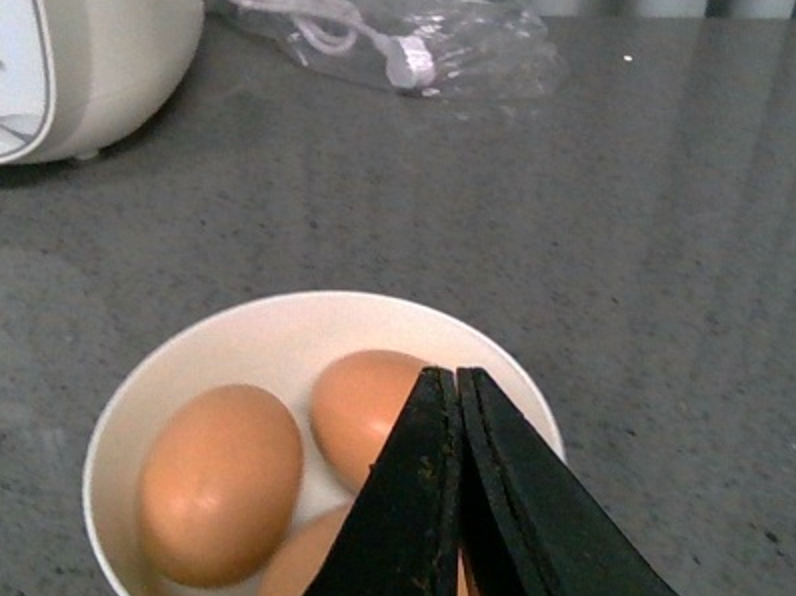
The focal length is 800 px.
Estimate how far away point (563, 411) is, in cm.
26.5
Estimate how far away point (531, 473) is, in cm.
7.7
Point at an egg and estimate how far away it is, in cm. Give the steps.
Pixel: (223, 463)
Endpoints: (220, 387), (220, 585)
Apparent span = 585 − 387 = 198 px
True span ≈ 4.9 cm
Distance = focal length × true span / apparent span = 800 × 4.9 / 198 = 19.8 cm
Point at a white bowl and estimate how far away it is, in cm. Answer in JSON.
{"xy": [273, 343], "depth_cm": 23.7}
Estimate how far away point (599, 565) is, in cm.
6.6
